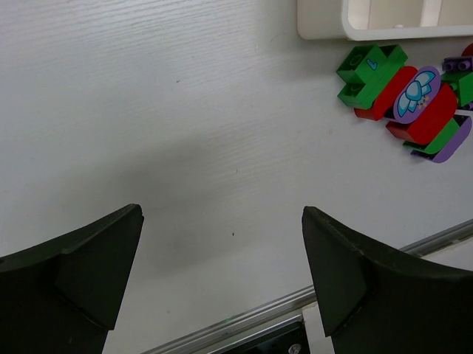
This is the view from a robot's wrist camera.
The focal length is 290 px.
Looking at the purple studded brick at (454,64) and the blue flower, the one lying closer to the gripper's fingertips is the blue flower.
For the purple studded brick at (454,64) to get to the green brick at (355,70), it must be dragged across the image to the left.
